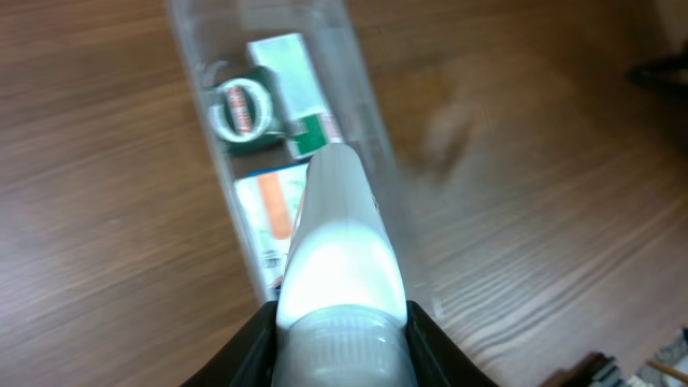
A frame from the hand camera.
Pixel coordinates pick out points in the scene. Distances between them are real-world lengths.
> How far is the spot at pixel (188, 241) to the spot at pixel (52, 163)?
about 12.8 cm
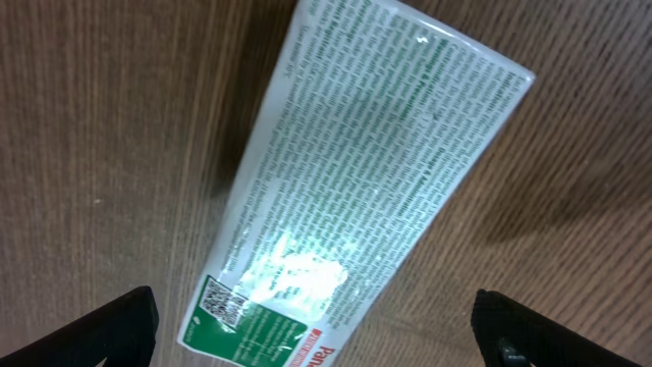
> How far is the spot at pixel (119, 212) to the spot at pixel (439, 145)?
about 12.0 cm
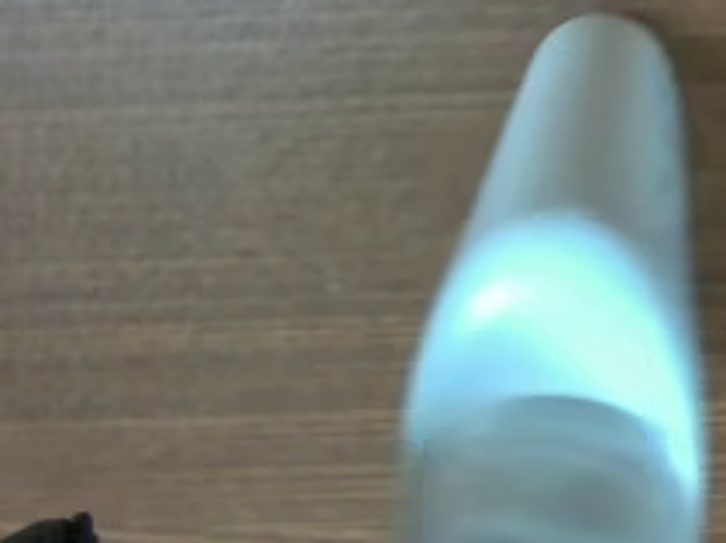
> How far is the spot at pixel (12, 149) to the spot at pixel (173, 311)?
about 4.2 cm
